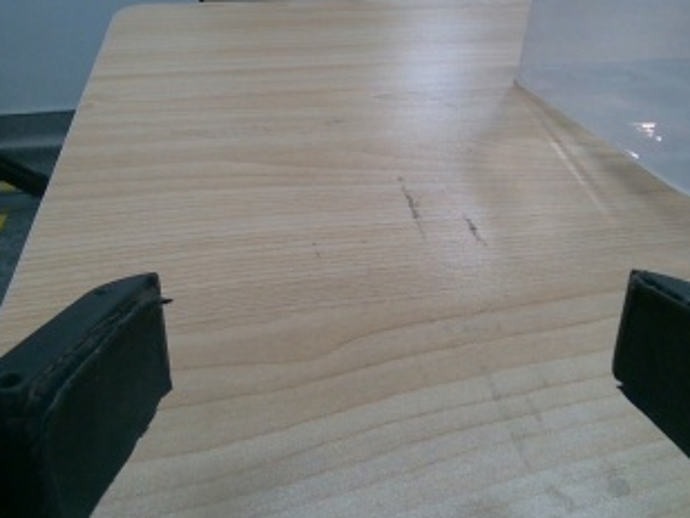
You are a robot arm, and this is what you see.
* **pixel of the box wall:** <679, 97>
* **measured depth of the table at <336, 264> (centimetres):** 22.9
